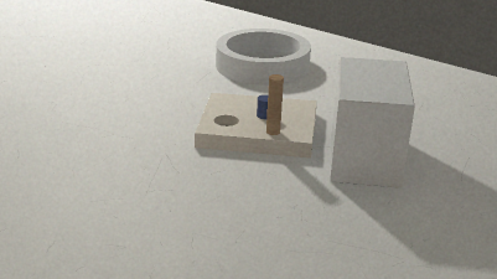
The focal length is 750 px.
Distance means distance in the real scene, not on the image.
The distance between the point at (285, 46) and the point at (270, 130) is 8 inches.
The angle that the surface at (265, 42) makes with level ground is 90°.
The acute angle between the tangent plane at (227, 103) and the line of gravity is 90°.
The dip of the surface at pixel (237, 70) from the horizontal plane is 90°.
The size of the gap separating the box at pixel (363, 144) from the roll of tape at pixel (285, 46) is 4 inches.
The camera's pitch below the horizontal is 28°.
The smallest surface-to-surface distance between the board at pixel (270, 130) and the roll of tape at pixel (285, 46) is 2 inches.
